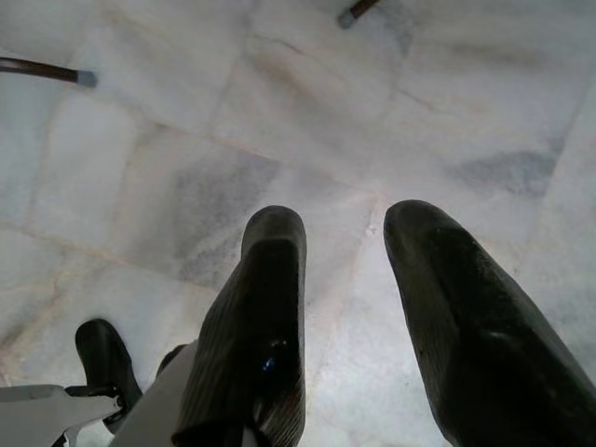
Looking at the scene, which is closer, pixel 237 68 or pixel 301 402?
pixel 301 402

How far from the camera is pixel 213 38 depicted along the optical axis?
64.2cm

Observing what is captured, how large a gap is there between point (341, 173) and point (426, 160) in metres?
0.15

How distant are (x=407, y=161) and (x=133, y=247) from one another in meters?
0.49

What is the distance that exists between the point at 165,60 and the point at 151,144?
0.495ft

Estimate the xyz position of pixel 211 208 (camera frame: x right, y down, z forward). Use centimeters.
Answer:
(-14.3, -1.7, 62.6)

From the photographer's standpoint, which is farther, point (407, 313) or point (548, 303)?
point (548, 303)

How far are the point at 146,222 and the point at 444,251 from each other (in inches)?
24.51

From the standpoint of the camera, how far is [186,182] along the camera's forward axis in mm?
628

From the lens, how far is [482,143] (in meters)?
0.64

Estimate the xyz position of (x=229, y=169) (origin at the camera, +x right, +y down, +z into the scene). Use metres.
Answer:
(-0.114, -0.082, 0.630)

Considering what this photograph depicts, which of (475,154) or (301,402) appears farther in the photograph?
(475,154)

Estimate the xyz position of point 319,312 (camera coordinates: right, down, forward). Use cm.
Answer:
(3.9, 15.8, 62.0)

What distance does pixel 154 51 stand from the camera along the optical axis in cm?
64.0

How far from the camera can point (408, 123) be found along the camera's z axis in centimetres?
64.0

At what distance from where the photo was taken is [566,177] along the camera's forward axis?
643 millimetres

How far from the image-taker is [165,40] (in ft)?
2.10

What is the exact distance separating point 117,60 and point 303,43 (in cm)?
32.4

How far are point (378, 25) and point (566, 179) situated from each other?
42.8 cm

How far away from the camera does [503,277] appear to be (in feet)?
0.21

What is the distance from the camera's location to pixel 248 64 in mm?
640
